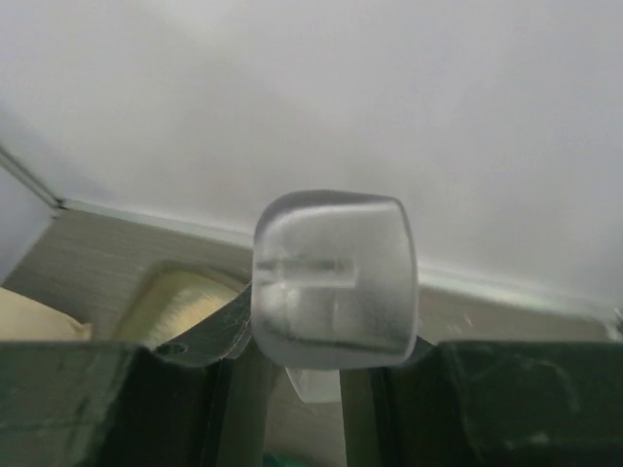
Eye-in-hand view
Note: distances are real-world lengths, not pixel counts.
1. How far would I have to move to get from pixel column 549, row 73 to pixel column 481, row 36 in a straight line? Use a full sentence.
Pixel column 549, row 73 and pixel column 481, row 36 are 68 millimetres apart.
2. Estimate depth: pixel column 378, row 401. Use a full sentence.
In camera coordinates, pixel column 378, row 401 has a depth of 52 millimetres.
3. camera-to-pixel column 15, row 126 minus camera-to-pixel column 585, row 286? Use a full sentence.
The difference in camera distance, pixel column 15, row 126 minus pixel column 585, row 286, is 195 millimetres.
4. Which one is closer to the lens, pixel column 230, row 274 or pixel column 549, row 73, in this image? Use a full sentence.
Of pixel column 230, row 274 and pixel column 549, row 73, the shallower in depth is pixel column 549, row 73.
